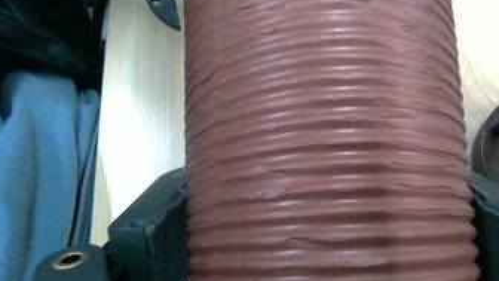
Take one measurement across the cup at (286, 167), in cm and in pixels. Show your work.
True span: about 6.2 cm
Edge pixels: (188, 169), (465, 166)
Span in the image = sqrt((465 - 188)^2 + (169 - 166)^2) = 277 px
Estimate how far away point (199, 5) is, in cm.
7.3
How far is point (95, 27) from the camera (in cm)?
30.3
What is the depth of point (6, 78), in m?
0.25
